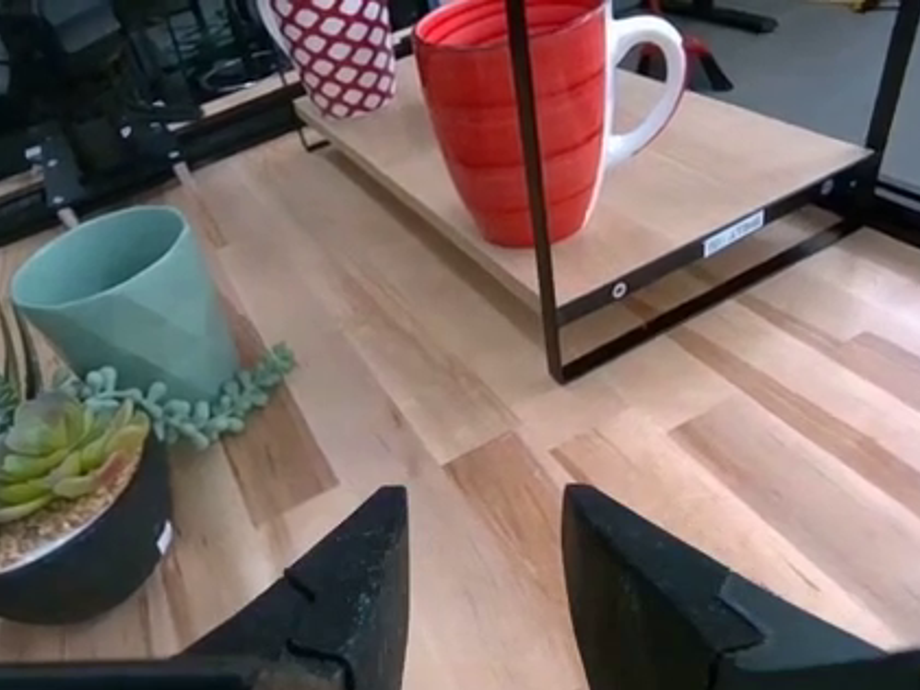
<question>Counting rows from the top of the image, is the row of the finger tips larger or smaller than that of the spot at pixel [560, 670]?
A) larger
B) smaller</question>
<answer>B)</answer>
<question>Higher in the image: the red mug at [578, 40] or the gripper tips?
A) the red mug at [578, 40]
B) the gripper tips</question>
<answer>A)</answer>
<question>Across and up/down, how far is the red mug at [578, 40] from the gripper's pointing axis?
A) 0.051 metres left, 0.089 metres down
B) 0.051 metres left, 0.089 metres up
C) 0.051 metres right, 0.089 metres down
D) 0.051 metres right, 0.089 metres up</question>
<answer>D)</answer>
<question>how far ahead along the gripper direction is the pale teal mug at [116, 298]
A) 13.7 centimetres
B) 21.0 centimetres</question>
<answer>B)</answer>
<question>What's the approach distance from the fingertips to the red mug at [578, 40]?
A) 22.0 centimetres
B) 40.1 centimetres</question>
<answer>A)</answer>
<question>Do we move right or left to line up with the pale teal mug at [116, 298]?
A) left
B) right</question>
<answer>A)</answer>
